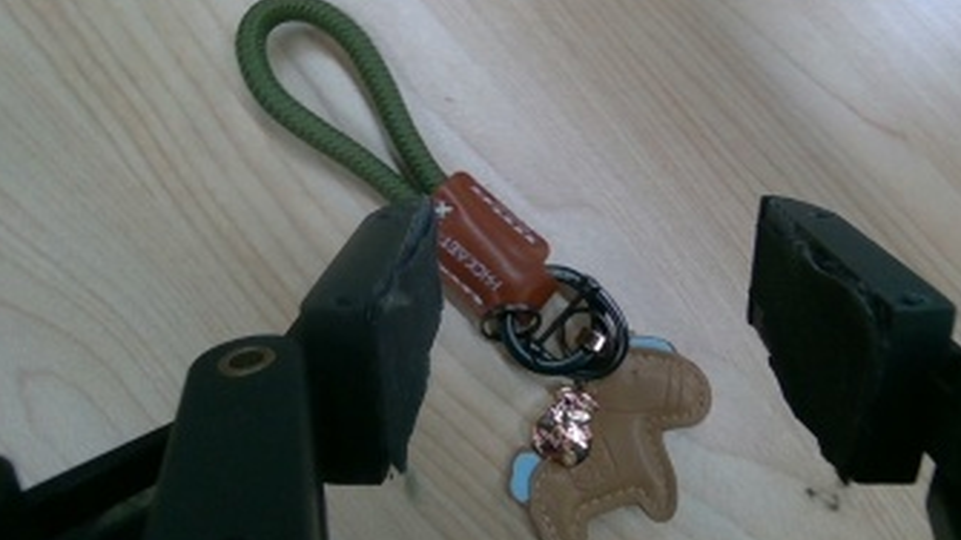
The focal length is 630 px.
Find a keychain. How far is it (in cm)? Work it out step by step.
Pixel: (635, 394)
Edge pixels: (329, 5), (661, 518)
Size in the image = sqrt((661 - 329)^2 + (518 - 5)^2) = 611 px
True size ≈ 15.4 cm
Distance = focal length * true size / size in the image = 630 * 15.4 / 611 = 15.9 cm
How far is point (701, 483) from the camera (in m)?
0.17
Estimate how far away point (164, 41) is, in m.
0.16
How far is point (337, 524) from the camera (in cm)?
14.6
